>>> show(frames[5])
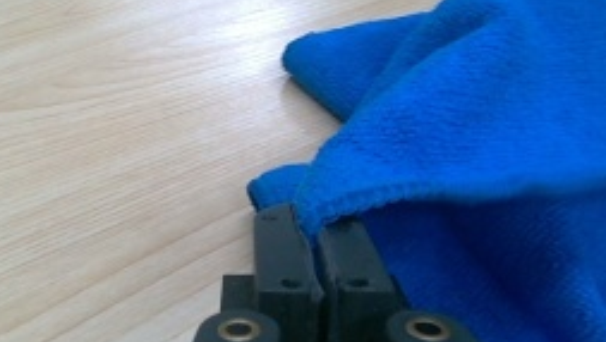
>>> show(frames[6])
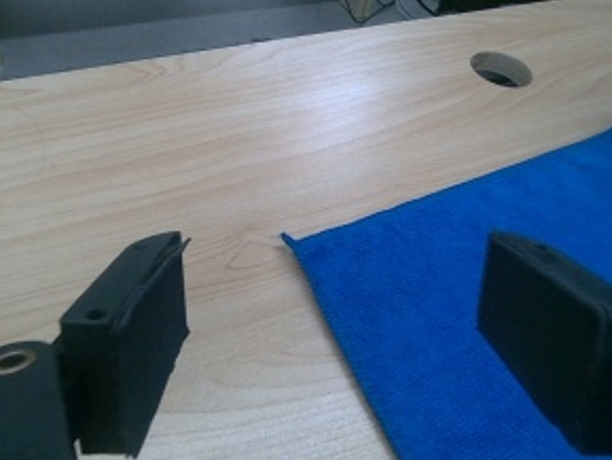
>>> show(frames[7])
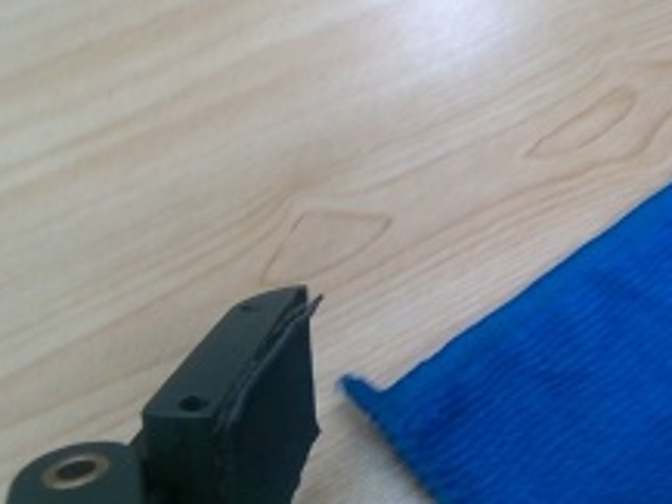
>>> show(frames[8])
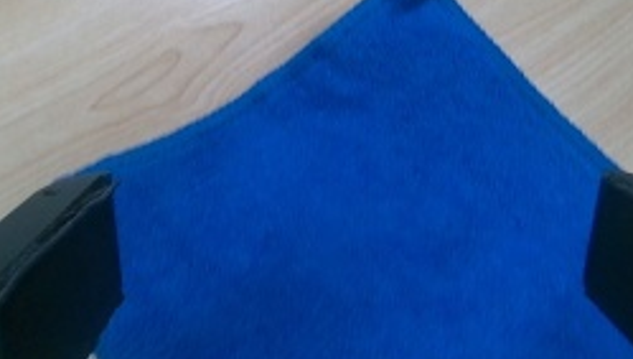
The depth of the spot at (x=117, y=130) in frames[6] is 274 mm.
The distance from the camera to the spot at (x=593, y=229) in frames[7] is 145 mm.
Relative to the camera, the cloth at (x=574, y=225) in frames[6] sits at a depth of 271 mm.
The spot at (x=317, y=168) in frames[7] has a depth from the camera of 161 mm.
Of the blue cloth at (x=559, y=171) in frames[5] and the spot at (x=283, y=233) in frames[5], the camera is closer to the spot at (x=283, y=233) in frames[5].
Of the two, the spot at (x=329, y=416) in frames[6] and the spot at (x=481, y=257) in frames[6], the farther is the spot at (x=481, y=257) in frames[6].
